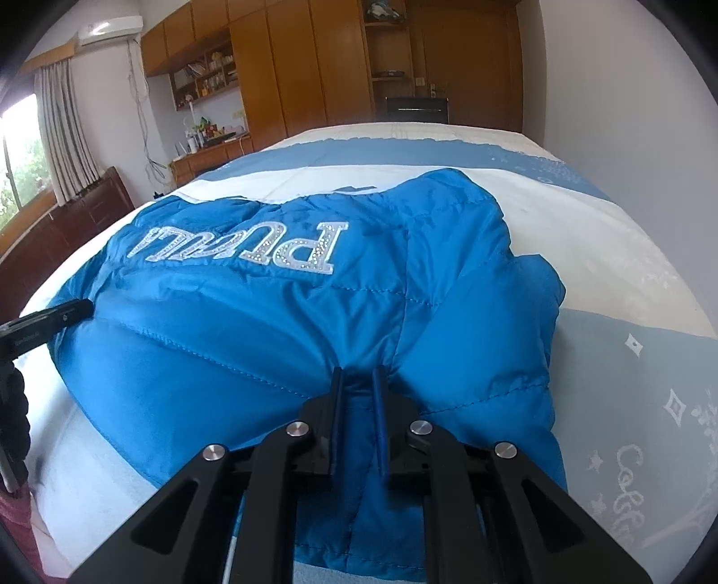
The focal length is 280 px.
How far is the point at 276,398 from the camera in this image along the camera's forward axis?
10.7 centimetres

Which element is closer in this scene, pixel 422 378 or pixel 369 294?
pixel 422 378

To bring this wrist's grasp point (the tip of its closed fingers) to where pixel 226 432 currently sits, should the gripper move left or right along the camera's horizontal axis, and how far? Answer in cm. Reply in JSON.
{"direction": "left", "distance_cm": 5.3}

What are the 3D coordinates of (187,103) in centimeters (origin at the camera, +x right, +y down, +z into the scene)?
(-192.3, -225.7, 201.9)

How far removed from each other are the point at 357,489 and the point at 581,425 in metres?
0.132

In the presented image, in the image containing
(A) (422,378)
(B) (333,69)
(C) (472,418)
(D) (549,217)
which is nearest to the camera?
(C) (472,418)

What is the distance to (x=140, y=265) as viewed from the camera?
183 millimetres

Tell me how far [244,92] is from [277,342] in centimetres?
252.2

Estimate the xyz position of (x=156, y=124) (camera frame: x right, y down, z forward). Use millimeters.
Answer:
(-2136, -1904, 1844)

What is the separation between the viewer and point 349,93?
1.611m

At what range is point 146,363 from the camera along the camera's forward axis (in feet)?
0.358

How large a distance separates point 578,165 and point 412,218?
68.21 inches

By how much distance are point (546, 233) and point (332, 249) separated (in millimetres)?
234

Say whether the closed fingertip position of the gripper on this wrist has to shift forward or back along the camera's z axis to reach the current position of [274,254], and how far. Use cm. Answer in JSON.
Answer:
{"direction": "forward", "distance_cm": 3.9}

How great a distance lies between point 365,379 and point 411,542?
7.2 centimetres

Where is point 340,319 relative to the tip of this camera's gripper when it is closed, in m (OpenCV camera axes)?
(-0.011, -0.030, 0.007)

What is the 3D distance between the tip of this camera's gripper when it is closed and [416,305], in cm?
4.9

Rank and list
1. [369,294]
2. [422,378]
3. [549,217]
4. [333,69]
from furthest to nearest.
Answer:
[333,69]
[549,217]
[369,294]
[422,378]

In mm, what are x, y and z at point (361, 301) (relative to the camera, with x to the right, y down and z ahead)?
(1, -2, 144)

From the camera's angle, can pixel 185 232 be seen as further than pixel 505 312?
Yes

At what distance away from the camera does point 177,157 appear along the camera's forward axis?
2.234 meters

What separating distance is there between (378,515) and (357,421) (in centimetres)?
3.9

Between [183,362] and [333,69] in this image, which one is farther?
[333,69]

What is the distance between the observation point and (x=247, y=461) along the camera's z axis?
0.064m

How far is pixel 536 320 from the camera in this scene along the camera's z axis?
10.7cm

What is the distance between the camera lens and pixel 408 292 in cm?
15.0

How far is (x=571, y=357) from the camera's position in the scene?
0.139 m
